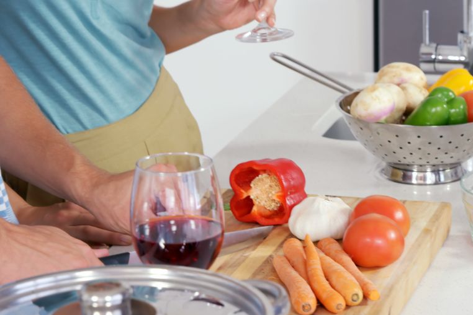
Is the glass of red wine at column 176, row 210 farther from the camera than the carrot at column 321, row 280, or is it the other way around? The carrot, by depth.
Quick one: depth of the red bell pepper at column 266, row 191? Looks like 1.72 metres.
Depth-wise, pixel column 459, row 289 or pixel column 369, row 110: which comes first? The nearer one is pixel column 459, row 289.
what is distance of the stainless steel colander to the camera Estimated at 1.83 metres.
